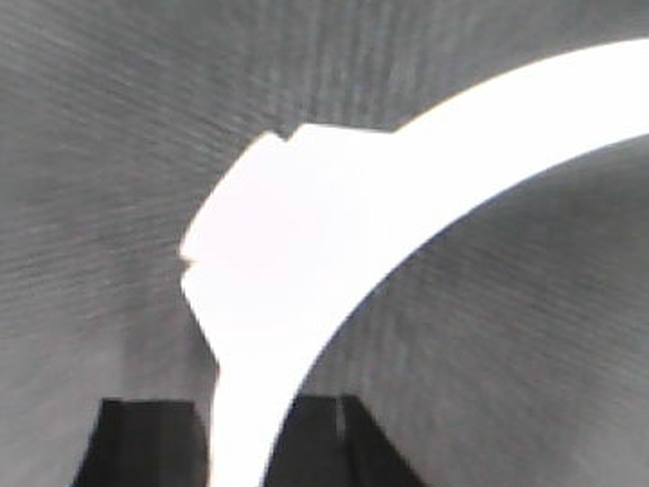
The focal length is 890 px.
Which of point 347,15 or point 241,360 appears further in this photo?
point 347,15

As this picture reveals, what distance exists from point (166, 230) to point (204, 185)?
1.0cm

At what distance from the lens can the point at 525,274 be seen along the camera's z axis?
0.15m

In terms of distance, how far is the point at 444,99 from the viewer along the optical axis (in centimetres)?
14.4

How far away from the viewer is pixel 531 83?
132mm

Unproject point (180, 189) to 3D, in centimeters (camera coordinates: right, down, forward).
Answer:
(-2.4, -0.9, 14.7)

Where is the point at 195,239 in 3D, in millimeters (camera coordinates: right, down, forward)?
(-20, -1, 140)

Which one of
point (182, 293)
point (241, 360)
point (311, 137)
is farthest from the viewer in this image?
point (182, 293)

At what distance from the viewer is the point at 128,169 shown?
0.15 metres

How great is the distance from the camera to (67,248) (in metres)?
0.15

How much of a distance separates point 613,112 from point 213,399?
8.0 centimetres

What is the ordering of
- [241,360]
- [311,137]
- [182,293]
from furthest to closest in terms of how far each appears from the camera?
[182,293], [311,137], [241,360]

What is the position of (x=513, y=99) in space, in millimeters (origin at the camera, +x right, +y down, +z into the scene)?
(27, -21, 131)

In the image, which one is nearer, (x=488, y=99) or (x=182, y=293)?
(x=488, y=99)

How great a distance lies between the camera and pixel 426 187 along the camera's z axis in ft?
0.39

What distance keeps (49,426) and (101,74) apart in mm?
65

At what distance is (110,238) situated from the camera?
149mm

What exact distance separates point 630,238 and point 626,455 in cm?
4.0

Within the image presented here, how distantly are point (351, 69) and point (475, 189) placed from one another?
0.03 m

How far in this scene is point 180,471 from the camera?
0.318 ft

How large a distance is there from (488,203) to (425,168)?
0.110ft

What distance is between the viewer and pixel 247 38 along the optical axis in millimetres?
140

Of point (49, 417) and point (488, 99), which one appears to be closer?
point (488, 99)
